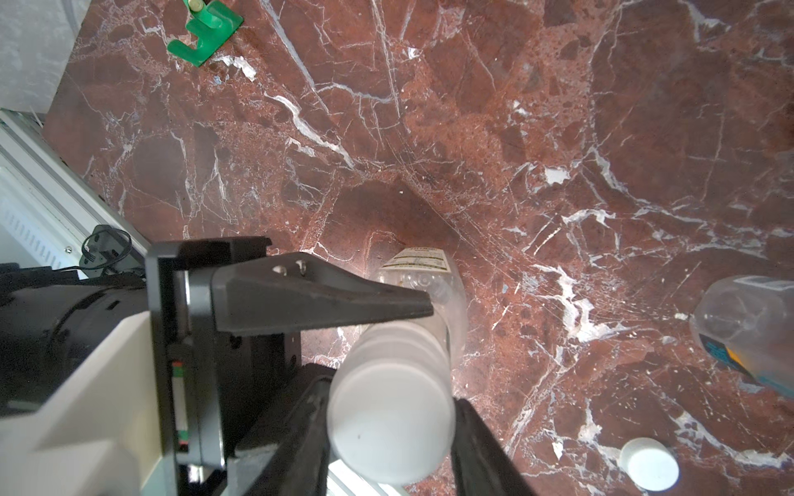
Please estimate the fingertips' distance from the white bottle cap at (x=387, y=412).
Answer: 1.4 centimeters
